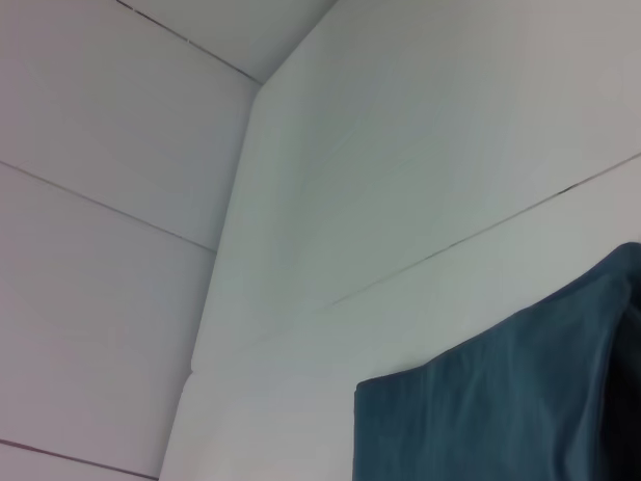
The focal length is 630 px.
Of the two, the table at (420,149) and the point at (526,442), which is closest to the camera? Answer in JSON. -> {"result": "point at (526,442)"}
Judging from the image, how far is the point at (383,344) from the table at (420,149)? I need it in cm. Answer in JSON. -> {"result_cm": 21.1}
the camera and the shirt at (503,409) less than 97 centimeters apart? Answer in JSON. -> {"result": true}
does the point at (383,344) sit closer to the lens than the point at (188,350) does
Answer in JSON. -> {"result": true}
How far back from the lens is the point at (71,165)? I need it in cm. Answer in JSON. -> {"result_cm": 101.2}
